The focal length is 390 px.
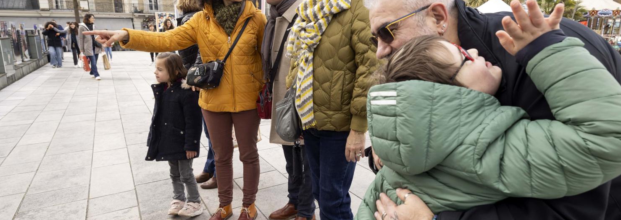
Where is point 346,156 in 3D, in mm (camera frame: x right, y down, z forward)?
(204, 262, 2154)

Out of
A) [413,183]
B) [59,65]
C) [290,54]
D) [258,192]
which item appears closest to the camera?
[413,183]

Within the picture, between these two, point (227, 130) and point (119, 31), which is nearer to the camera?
point (119, 31)

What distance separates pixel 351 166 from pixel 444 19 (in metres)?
1.34

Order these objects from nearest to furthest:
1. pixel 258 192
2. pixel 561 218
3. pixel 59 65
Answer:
1. pixel 561 218
2. pixel 258 192
3. pixel 59 65

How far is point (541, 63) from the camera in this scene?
2.69ft

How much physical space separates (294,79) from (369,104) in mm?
1318

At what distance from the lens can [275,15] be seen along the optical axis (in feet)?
8.76

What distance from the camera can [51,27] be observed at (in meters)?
14.8

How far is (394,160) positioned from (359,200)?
99.6 inches

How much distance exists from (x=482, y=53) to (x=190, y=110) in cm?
248

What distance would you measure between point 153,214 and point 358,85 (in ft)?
7.62

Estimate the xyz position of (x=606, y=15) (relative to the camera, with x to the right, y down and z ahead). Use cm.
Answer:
(1975, -634, 2442)

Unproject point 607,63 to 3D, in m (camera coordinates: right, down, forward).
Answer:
(0.71, -0.11, 0.88)

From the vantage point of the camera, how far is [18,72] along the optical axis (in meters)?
12.5

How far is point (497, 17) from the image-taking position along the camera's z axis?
114cm

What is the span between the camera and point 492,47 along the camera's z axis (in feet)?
3.52

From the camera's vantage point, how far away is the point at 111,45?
2514 mm

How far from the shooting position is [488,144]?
2.92ft

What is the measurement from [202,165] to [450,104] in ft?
13.4

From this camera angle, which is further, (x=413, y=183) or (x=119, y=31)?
(x=119, y=31)

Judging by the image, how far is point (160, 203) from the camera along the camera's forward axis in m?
3.59

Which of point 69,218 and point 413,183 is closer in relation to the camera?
point 413,183
